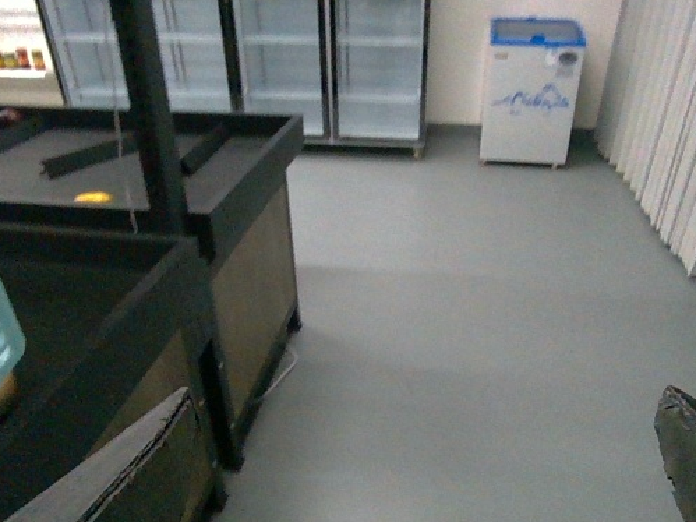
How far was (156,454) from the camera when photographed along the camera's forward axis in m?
0.08

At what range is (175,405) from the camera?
0.302ft

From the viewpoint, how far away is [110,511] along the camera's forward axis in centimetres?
7.2

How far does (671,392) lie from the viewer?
0.09 metres
